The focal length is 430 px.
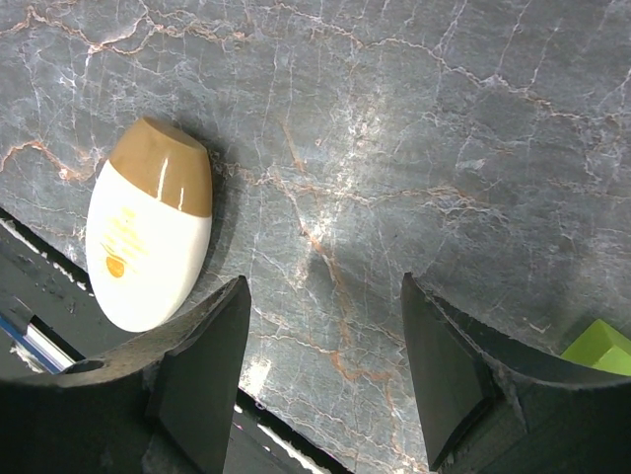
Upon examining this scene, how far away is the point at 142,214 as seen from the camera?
17.6cm

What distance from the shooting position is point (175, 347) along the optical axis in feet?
0.280

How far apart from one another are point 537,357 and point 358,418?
113 millimetres

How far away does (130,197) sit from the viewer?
0.580ft

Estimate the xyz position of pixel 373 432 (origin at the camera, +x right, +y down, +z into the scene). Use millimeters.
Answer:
(24, 80, 173)

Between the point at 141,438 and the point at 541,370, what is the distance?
0.063 meters

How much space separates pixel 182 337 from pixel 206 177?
0.312ft

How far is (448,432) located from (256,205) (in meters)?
0.119

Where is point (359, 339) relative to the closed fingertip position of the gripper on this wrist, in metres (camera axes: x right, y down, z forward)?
(0.014, 0.023, 0.020)

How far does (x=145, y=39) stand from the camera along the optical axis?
0.637ft

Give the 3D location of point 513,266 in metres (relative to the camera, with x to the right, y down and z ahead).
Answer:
(0.067, 0.010, 0.142)

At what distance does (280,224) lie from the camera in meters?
0.178

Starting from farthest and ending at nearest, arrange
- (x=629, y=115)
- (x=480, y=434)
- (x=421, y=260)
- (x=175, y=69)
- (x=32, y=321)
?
(x=32, y=321)
(x=175, y=69)
(x=421, y=260)
(x=629, y=115)
(x=480, y=434)

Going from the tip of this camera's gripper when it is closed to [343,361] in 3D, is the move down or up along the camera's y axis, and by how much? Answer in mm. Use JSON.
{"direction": "down", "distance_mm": 34}

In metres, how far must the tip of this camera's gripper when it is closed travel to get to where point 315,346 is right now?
0.041

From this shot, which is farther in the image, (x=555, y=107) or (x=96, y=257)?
(x=96, y=257)

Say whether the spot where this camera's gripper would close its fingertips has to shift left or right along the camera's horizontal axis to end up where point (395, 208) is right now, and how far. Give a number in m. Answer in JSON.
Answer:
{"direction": "right", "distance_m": 0.026}

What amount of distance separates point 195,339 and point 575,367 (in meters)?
0.072

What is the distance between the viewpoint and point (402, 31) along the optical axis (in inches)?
5.77

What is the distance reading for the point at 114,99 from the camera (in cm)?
20.7

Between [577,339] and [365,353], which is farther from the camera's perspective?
[365,353]

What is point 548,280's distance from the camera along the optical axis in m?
0.138

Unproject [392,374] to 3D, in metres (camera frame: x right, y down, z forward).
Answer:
(0.030, 0.054, 0.166)

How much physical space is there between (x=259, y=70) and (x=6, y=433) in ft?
0.511

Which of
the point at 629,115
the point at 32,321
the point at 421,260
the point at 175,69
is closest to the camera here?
the point at 629,115

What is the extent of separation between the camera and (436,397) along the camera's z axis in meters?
0.100
